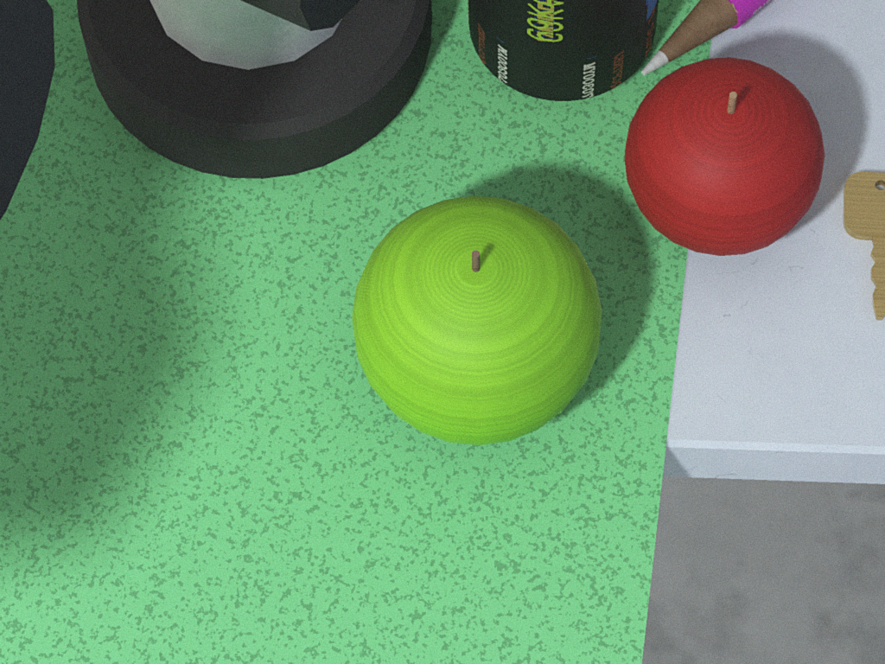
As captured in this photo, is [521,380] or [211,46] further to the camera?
[211,46]

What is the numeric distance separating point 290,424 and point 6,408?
96mm

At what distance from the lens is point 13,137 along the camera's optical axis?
27.85 inches

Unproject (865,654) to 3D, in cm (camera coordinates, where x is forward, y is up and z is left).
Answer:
(175.1, -20.3, -26.6)

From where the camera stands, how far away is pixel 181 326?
943 millimetres

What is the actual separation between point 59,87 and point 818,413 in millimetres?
290

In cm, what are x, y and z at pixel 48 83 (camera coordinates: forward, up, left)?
(71.4, 6.4, 10.1)

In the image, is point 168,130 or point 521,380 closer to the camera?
point 521,380

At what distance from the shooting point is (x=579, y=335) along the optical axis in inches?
34.56

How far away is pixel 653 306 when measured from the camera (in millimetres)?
943

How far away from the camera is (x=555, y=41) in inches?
36.83

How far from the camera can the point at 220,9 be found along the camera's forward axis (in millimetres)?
914

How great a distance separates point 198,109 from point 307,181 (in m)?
0.050

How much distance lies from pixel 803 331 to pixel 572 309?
10.3cm

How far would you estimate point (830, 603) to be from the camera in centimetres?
176.6

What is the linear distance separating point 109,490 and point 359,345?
100 mm

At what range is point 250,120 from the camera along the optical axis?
93.7 cm

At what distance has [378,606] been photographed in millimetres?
899

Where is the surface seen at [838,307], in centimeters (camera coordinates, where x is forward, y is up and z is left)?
(94.2, 0.8, -13.4)

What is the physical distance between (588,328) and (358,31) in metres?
0.144
